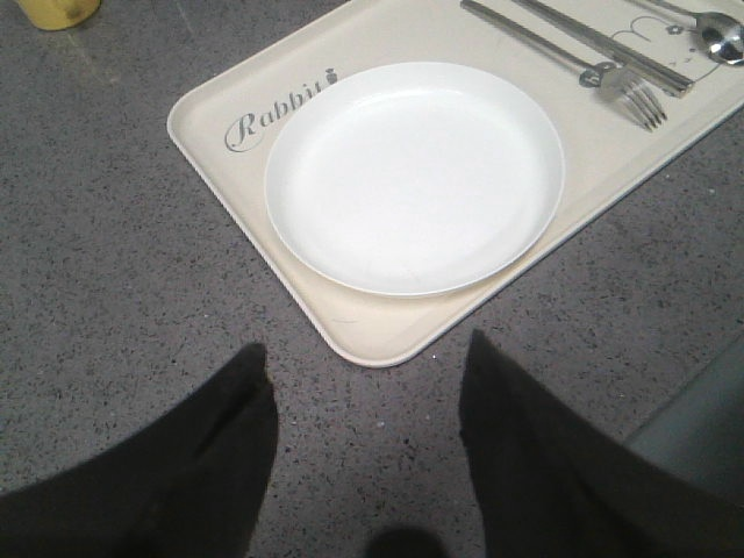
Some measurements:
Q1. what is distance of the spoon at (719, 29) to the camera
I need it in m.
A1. 0.392 m

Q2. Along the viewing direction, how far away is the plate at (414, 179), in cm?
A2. 36.3 cm

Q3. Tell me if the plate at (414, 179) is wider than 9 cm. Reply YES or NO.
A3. YES

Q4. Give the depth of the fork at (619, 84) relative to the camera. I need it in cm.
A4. 37.9 cm

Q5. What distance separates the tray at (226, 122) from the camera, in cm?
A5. 41.7 cm

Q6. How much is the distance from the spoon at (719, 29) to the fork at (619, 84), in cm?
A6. 8.6 cm

